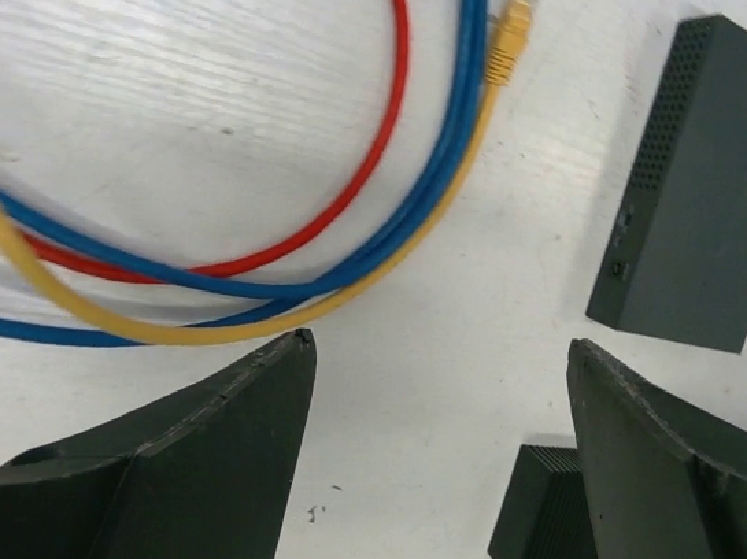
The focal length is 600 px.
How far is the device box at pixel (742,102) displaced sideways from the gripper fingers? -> That's 14.6 cm right.
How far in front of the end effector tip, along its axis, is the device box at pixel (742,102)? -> Around 17.7 cm forward.
